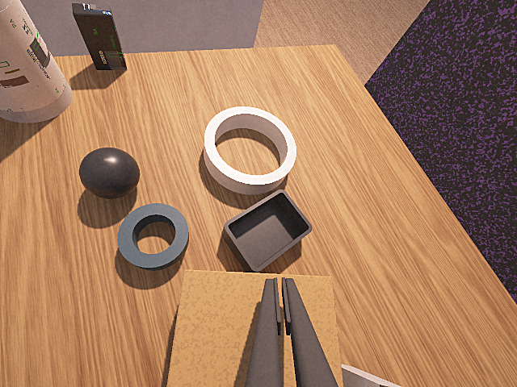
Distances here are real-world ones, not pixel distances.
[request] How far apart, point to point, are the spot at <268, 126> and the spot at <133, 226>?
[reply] ~16.9 cm.
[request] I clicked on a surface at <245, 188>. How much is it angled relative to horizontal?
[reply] ~90°.
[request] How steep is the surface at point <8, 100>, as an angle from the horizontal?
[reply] ~90°.
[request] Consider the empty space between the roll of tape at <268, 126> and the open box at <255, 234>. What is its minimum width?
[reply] ~1.0 cm.
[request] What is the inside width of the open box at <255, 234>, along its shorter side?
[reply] ~4.2 cm.
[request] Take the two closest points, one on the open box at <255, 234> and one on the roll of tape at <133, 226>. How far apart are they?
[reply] ~2.9 cm.
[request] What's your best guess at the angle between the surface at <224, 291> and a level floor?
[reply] ~0°.
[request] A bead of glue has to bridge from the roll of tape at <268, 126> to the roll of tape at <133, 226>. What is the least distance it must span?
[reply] ~5.1 cm.
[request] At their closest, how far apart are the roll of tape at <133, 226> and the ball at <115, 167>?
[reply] ~1.6 cm.
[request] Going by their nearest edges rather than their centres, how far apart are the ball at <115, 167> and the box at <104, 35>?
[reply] ~12.4 cm.
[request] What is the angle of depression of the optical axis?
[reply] ~62°.
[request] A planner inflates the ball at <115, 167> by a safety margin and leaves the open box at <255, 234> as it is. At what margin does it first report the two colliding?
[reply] ~8.2 cm.
